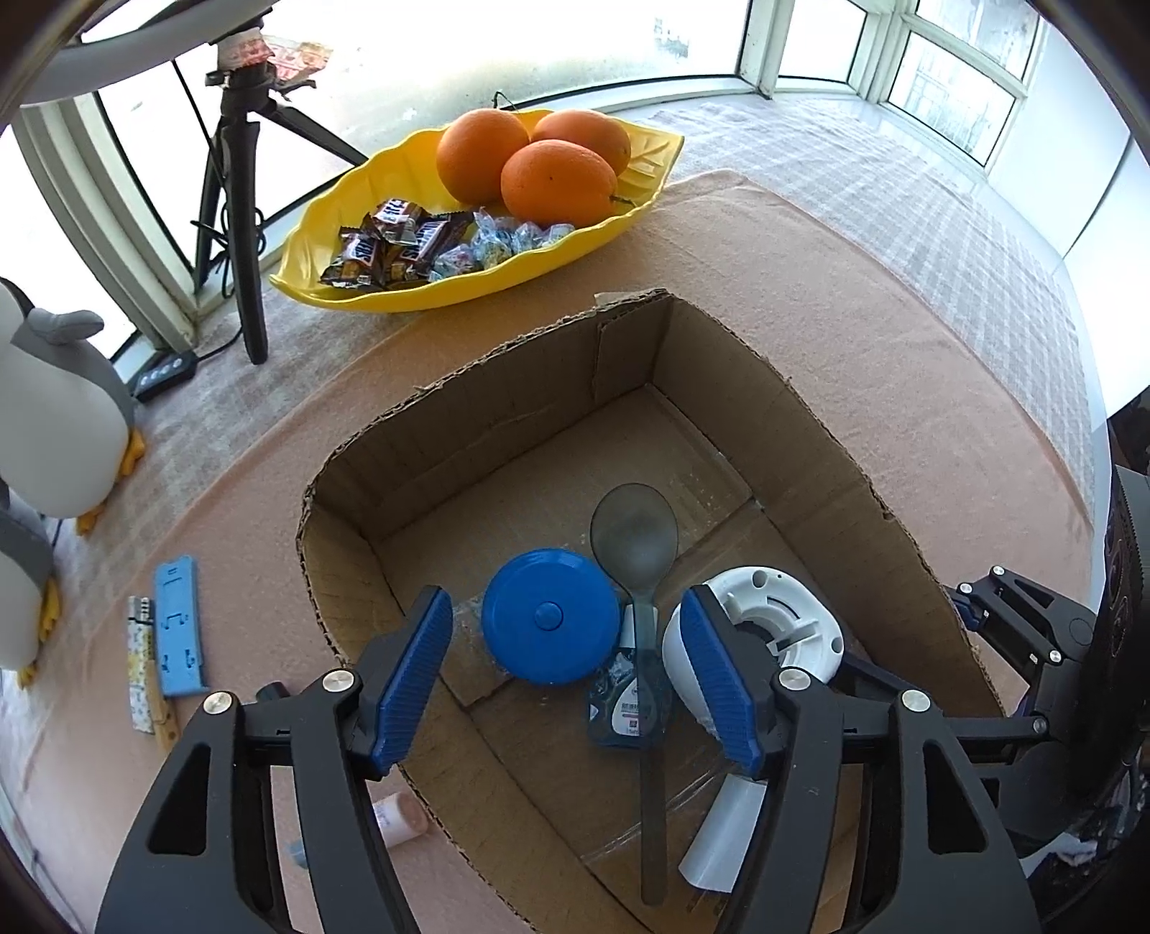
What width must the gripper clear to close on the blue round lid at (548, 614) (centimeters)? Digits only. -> 5.0
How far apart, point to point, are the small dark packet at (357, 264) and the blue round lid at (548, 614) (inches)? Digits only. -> 8.6
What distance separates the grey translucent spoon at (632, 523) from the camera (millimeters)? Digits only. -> 178
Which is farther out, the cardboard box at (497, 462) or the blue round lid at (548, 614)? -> cardboard box
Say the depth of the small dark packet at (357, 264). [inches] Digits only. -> 8.5
